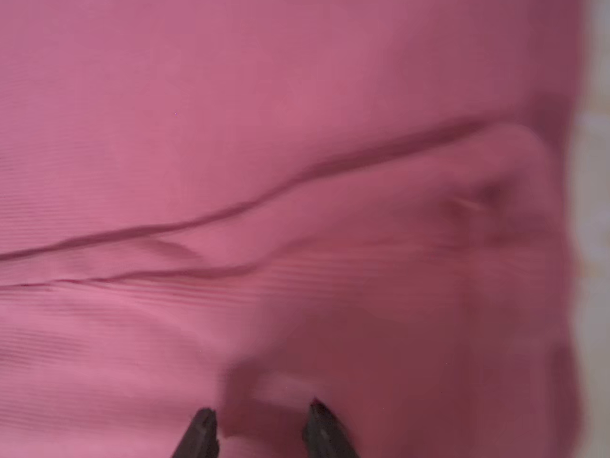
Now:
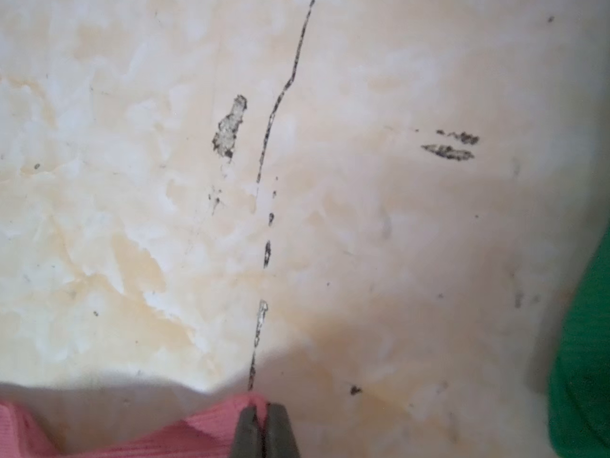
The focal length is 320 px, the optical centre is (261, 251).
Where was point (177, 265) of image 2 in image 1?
out of view
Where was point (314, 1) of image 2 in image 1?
out of view
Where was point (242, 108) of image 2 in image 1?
out of view
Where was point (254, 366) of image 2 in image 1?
out of view
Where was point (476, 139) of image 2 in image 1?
out of view
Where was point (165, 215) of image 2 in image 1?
out of view
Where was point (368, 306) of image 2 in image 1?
out of view
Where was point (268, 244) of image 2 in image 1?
out of view
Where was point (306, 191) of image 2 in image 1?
out of view
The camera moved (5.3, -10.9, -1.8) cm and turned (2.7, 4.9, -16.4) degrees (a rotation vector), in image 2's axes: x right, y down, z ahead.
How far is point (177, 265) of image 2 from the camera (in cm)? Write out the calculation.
Same point in image 1: out of view, so can't triangulate
Depth by eye ≈ 12.0 cm
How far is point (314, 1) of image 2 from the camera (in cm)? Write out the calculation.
Same point in image 1: out of view, so can't triangulate
Depth by eye ≈ 11.6 cm
